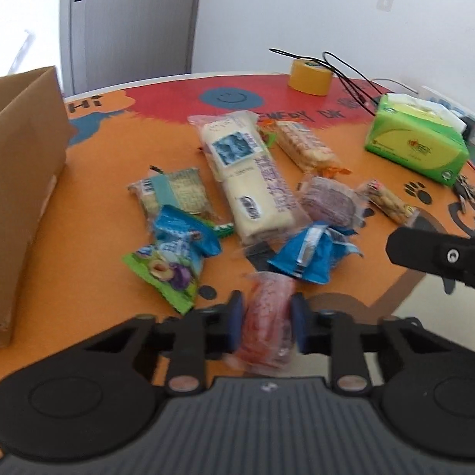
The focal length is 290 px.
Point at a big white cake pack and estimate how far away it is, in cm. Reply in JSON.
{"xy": [246, 173], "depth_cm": 20.4}
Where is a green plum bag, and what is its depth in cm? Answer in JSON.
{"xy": [165, 278], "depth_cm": 15.5}
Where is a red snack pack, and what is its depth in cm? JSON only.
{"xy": [270, 320], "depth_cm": 13.1}
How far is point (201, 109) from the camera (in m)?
0.352
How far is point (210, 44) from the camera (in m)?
1.423
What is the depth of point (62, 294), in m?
0.148
